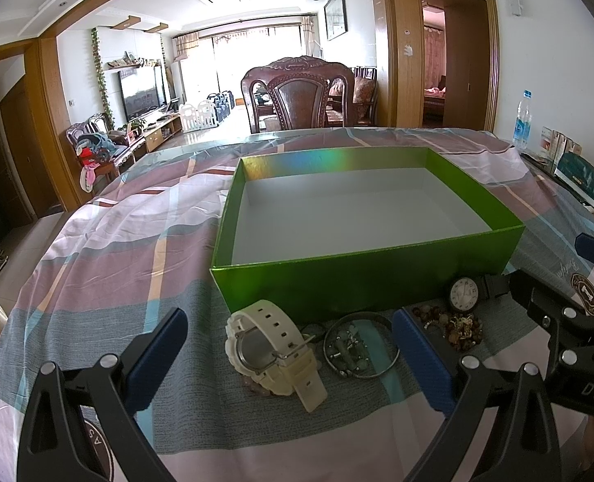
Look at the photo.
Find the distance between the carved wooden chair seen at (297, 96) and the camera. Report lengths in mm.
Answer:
approx. 861 mm
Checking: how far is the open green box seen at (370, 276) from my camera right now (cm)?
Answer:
approx. 17.1 cm
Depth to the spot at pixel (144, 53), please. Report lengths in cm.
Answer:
approx. 305.5 cm
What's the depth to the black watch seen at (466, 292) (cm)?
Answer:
approx. 17.1 cm
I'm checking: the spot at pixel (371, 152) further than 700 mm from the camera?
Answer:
nope
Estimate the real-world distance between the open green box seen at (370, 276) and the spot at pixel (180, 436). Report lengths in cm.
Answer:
approx. 18.0 cm
